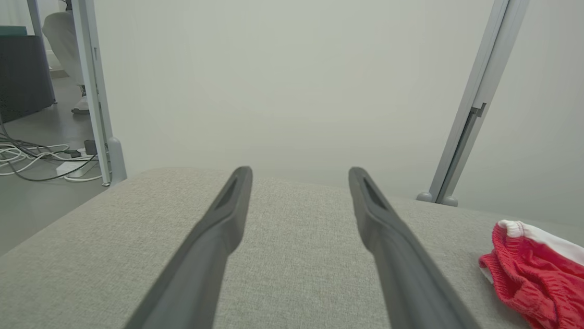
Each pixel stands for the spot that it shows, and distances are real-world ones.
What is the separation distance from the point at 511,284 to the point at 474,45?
1.752 feet

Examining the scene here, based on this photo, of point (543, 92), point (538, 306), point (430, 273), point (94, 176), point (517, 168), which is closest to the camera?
point (430, 273)

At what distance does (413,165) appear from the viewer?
26.65 inches

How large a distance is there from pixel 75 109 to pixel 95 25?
141.4 centimetres

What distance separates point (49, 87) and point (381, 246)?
7.959ft

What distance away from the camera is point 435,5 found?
519mm

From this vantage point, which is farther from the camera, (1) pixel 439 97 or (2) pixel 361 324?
(1) pixel 439 97

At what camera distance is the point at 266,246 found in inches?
11.33

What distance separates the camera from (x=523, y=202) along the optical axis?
65.6 centimetres

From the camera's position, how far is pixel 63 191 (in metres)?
1.066

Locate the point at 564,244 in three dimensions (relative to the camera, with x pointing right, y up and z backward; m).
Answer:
(0.271, -0.080, -0.230)

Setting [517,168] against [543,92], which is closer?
[543,92]

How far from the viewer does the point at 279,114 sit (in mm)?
697

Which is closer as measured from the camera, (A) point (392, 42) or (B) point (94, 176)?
(A) point (392, 42)

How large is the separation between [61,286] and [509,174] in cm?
88.0

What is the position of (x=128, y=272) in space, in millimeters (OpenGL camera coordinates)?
(-154, -102, -249)

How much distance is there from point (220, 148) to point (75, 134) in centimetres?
119.1

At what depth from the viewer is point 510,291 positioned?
8.45 inches

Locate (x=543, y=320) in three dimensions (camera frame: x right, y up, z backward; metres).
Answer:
(0.202, -0.127, -0.188)

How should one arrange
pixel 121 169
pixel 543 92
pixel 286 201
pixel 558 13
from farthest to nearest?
pixel 121 169
pixel 543 92
pixel 558 13
pixel 286 201

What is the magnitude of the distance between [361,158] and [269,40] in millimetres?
384

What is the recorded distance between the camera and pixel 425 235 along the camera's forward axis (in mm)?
320

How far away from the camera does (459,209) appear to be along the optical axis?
0.400m
